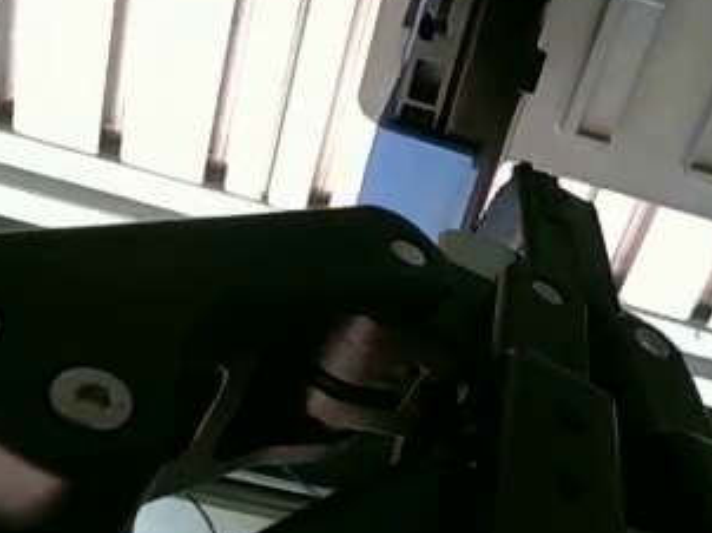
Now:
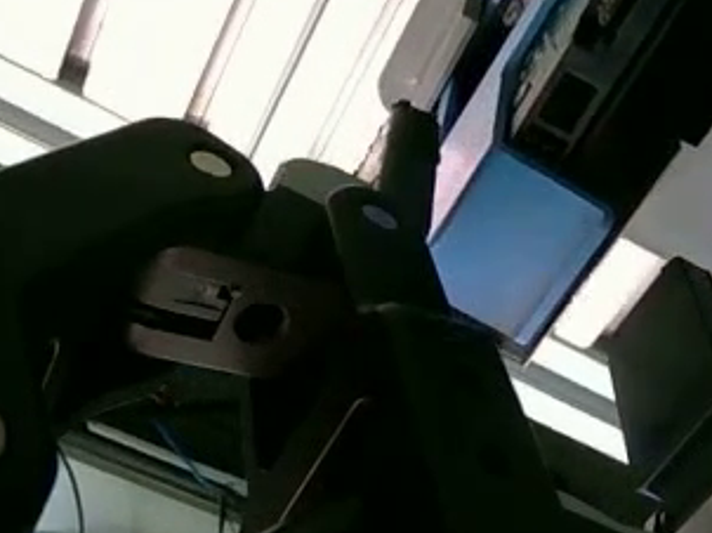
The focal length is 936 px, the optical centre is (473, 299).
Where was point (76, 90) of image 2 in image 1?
[115, 159]
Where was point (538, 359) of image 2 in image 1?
hidden
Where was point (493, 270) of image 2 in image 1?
hidden
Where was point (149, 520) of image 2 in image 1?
out of view
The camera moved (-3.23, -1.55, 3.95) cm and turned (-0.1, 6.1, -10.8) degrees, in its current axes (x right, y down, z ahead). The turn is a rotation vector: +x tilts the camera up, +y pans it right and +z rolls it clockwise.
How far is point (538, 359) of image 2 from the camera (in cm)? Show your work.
Match in image 1: hidden, so can't triangulate
Estimated depth ≈ 34.1 cm
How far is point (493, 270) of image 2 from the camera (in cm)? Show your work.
Match in image 1: hidden, so can't triangulate
Estimated depth ≈ 14.2 cm
